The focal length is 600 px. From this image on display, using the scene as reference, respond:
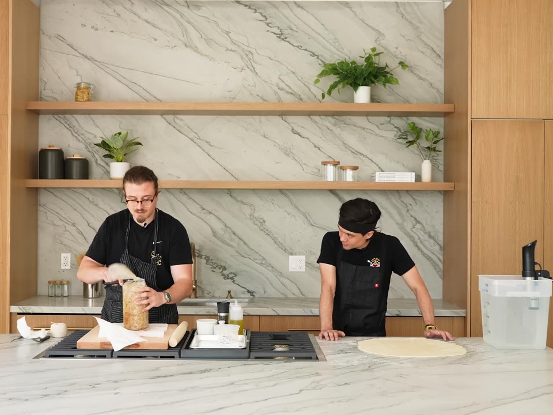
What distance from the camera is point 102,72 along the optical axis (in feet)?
13.2

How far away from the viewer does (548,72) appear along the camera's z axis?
3593mm

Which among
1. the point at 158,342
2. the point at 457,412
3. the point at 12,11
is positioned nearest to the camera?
the point at 457,412

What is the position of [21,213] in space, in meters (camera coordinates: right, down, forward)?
(-1.61, 0.04, 3.70)

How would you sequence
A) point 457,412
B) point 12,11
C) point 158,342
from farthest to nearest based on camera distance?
1. point 12,11
2. point 158,342
3. point 457,412

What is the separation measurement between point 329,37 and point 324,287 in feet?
6.52

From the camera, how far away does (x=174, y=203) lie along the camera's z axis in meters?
4.03

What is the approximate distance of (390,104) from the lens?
3746 millimetres

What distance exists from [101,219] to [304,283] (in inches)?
57.0

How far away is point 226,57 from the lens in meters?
4.05

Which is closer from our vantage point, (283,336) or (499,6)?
(283,336)

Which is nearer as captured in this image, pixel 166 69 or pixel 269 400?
pixel 269 400

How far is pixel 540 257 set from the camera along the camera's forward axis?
3.59m

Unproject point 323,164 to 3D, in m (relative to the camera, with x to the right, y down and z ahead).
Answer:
(0.30, -0.28, 3.87)

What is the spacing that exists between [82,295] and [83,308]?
1.74 ft

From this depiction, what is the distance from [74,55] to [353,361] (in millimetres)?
2977

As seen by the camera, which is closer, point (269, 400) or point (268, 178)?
point (269, 400)

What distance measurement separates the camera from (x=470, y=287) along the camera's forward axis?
141 inches

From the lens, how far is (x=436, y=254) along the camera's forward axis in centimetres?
408

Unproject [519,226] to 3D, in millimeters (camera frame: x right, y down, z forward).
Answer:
(1442, 111, 3595)

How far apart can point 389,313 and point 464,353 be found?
4.39 ft

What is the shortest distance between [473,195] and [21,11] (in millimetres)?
2999

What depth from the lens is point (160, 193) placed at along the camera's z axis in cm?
403
